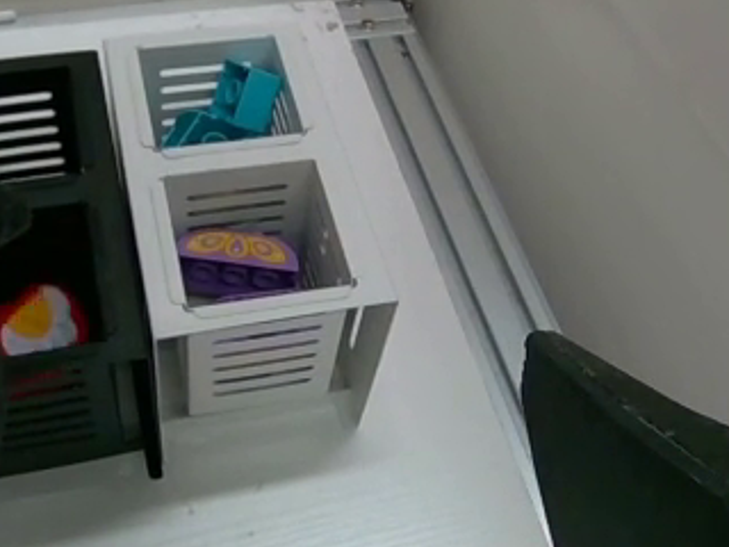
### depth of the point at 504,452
50.5 centimeters

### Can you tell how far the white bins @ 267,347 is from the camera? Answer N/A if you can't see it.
41.9 centimeters

